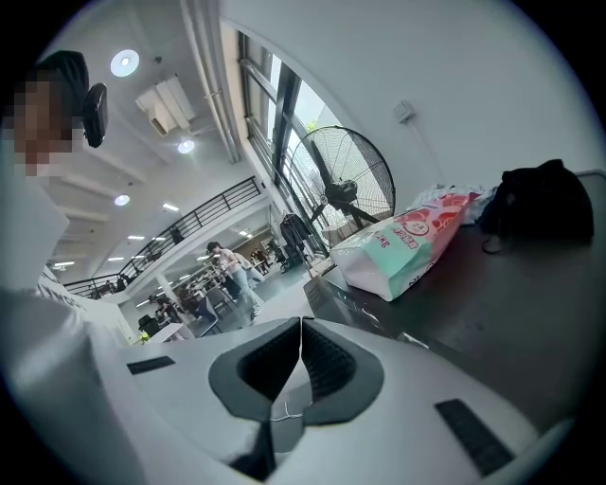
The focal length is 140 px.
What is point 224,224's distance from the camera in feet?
15.583

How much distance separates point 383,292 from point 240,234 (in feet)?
17.472

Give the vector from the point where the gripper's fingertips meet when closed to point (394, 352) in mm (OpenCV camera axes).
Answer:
(53, 1, -51)

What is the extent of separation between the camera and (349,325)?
160 millimetres

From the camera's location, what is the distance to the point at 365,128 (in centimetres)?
67.4

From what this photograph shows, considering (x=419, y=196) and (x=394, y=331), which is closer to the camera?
(x=394, y=331)

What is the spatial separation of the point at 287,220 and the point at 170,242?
4.692 meters

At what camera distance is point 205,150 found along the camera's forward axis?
408.6 cm

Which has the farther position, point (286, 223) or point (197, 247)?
point (197, 247)

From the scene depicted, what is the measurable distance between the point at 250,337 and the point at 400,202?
991 mm

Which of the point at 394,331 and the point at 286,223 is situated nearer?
the point at 394,331

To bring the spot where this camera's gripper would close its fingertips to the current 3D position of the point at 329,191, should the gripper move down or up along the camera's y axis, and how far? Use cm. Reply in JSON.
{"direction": "up", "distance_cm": 36.7}

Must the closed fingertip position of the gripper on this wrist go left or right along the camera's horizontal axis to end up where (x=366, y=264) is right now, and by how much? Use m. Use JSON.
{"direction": "right", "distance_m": 0.085}

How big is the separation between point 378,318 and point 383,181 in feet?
2.112

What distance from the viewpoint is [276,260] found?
5137 millimetres

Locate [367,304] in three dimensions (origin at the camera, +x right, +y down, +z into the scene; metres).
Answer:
(0.088, 0.079, 0.176)

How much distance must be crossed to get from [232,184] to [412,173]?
18.117ft

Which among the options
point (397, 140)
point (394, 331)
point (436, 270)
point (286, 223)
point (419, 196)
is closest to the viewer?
point (394, 331)

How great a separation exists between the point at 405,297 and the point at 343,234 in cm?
118.3

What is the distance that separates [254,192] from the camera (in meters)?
5.012

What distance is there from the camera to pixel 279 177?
358.7cm

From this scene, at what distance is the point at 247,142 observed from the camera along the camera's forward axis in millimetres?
4083

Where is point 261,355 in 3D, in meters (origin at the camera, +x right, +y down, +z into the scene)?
(-0.022, 0.059, 0.064)

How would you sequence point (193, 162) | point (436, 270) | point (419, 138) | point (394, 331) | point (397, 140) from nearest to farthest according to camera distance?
point (394, 331) → point (436, 270) → point (419, 138) → point (397, 140) → point (193, 162)

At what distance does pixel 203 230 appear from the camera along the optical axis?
4502mm

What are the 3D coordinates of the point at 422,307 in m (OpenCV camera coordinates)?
(0.124, 0.064, 0.116)

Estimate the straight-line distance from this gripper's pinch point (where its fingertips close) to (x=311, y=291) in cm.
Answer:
21.7
